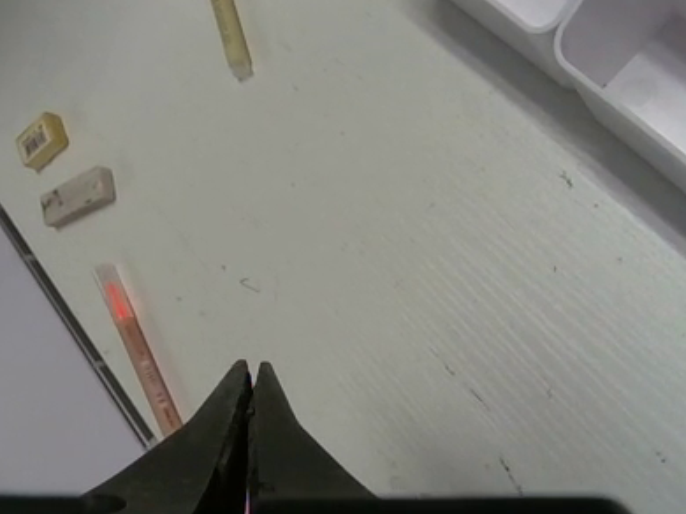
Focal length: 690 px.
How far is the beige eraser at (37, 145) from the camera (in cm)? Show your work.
Actual size ≈ 3.7 cm
Endpoints: (22, 161), (62, 122)
Apparent size = √((62 - 22)² + (161 - 122)²) = 56 px
Depth = focal length × actual size / apparent size = 690 × 3.7 / 56 = 45.6 cm
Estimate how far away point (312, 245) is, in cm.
34.7
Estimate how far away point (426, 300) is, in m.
0.31
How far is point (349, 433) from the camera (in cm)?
33.3
